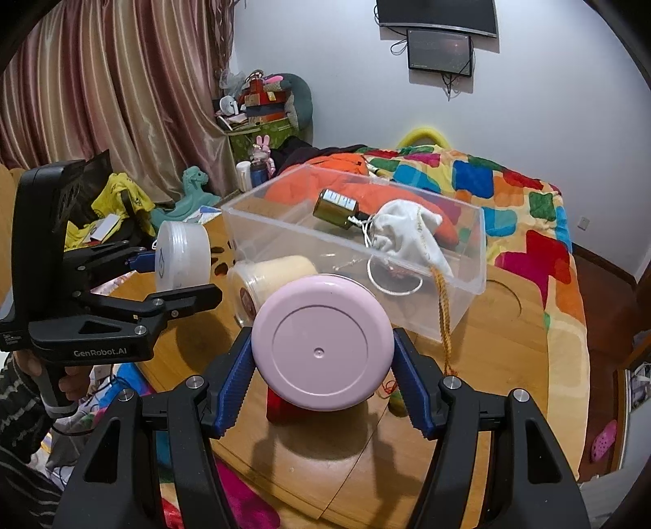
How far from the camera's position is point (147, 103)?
1.152m

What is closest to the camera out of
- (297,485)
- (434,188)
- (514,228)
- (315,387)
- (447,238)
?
(315,387)

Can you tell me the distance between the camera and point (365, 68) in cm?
127.3

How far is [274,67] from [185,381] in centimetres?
226.0

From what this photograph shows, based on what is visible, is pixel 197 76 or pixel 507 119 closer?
pixel 507 119

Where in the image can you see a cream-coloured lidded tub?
(270,285)

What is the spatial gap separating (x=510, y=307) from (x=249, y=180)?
119.0cm

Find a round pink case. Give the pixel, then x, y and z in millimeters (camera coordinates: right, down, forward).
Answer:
[322,341], at (1, 28, 97)

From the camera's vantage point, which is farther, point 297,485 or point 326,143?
point 326,143

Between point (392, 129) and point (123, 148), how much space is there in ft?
6.073

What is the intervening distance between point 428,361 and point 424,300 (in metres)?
0.108

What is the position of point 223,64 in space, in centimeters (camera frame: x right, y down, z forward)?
(-83.1, -176.3, 148.9)

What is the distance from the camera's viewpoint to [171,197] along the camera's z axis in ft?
5.220

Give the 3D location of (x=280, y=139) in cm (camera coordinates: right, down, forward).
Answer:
(-28.4, -93.5, 161.6)

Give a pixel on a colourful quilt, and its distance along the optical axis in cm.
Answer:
(508,191), 57.8 cm

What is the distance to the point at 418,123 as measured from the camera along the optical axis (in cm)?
137.8

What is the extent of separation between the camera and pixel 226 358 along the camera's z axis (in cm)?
8.9

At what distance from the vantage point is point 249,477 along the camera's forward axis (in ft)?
0.406

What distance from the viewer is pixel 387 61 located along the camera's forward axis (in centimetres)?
117.1

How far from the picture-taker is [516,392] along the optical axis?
0.194 feet
